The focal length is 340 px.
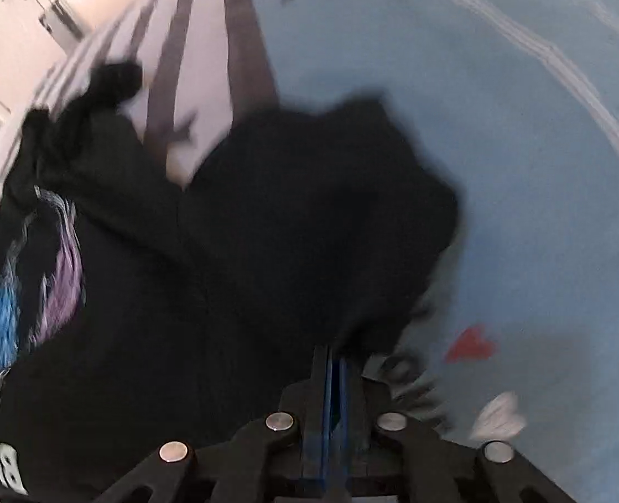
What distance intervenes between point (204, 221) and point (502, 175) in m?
0.171

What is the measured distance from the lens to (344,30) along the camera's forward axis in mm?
271

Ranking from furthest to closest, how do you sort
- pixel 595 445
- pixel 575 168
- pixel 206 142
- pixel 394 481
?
pixel 206 142 > pixel 575 168 > pixel 595 445 > pixel 394 481

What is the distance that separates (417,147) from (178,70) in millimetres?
281

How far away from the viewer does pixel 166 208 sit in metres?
0.205

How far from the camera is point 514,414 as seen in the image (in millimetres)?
122

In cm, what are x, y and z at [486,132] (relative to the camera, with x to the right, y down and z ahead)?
(11.2, -7.7, 18.9)

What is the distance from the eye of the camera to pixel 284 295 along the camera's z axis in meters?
0.146

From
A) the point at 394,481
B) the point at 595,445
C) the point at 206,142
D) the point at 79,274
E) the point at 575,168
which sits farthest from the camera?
the point at 206,142

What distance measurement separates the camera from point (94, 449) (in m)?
0.148

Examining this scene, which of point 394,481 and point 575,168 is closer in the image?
point 394,481

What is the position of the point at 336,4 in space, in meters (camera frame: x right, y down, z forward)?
(0.024, -0.269, 0.300)

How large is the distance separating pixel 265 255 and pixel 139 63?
0.398 meters

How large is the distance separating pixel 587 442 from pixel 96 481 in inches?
10.68

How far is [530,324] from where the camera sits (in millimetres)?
137

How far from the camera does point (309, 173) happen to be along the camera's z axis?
166mm

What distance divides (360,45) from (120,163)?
8.71 inches

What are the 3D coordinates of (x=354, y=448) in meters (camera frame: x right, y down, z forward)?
(0.009, 0.043, 0.065)

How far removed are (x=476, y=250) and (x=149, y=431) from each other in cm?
19.8

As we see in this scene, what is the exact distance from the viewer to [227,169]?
18.7cm

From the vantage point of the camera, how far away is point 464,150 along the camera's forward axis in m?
0.188

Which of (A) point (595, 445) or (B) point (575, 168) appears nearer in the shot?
(A) point (595, 445)
